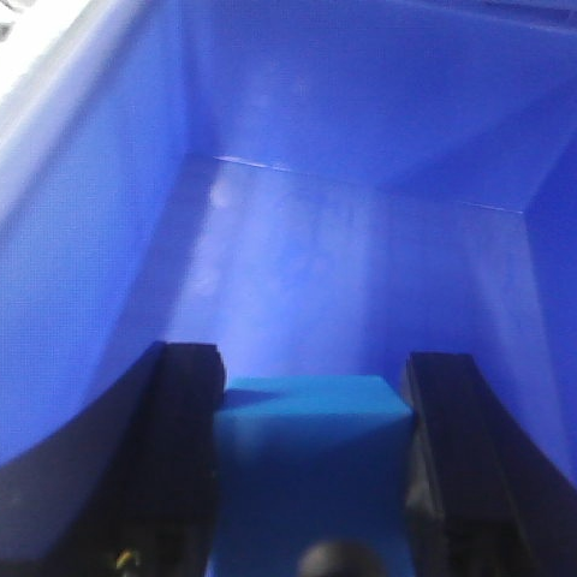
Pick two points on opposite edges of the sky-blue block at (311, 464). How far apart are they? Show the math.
Physical span ≈ 2.8 cm
Opposite edges: (311, 378), (311, 543)
Span in the image = 543 - 378 = 165 px
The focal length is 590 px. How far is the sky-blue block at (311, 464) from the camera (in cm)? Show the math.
Distance = focal length × physical span / span in the image = 590 × 2.8 / 165 = 10.0 cm
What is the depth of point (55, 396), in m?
0.324
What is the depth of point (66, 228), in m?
0.300
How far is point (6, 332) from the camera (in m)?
0.256
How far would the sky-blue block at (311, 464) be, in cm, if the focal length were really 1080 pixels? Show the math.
Distance = focal length × physical span / span in the image = 1080 × 2.8 / 165 = 18.3 cm
